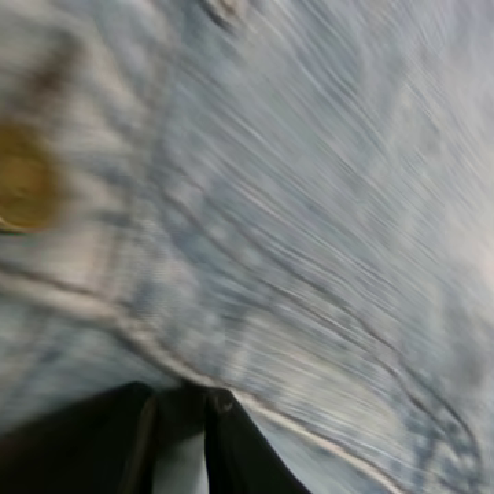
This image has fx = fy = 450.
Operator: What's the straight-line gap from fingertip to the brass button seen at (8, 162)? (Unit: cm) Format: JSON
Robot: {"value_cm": 6.0}
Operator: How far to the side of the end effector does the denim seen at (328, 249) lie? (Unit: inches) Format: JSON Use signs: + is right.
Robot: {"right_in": 1.8}
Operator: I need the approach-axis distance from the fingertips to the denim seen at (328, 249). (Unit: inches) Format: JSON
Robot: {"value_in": 2.1}
